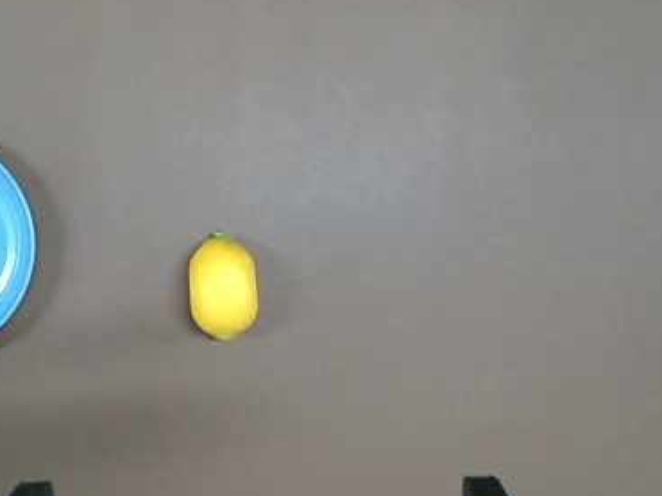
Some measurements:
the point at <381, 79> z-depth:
647 mm
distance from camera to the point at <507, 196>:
669 mm
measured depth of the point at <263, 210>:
632 mm
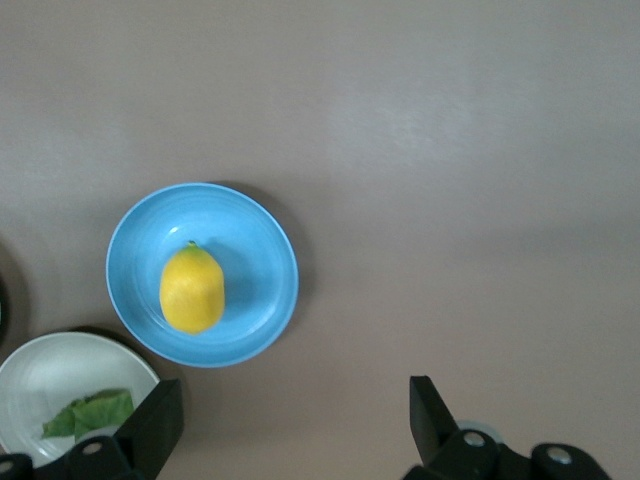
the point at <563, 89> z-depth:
385 mm
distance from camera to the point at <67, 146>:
395 mm
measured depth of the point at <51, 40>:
375 mm
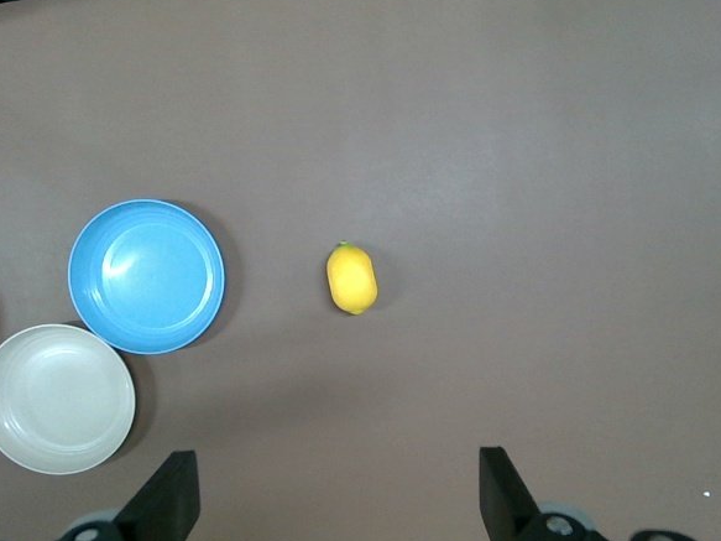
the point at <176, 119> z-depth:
628 mm
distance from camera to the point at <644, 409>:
644 mm
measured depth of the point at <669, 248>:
633 mm
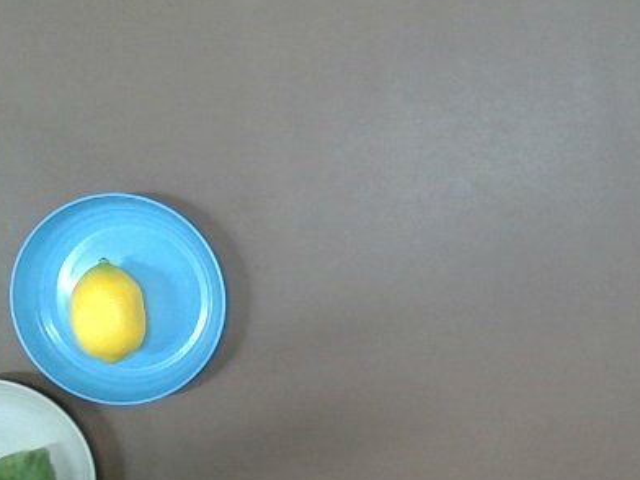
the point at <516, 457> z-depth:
599 mm
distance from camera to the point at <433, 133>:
604 mm
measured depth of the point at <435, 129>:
604 mm
